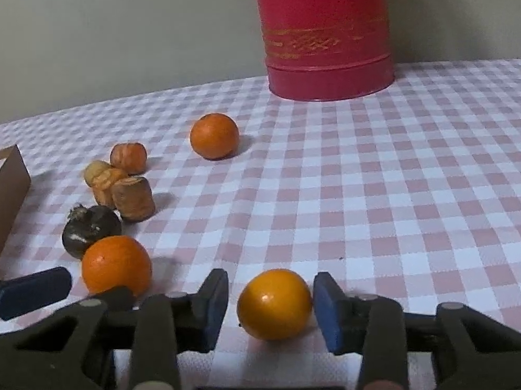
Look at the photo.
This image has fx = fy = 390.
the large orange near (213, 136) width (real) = 4.2 cm
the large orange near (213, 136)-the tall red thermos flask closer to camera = The large orange
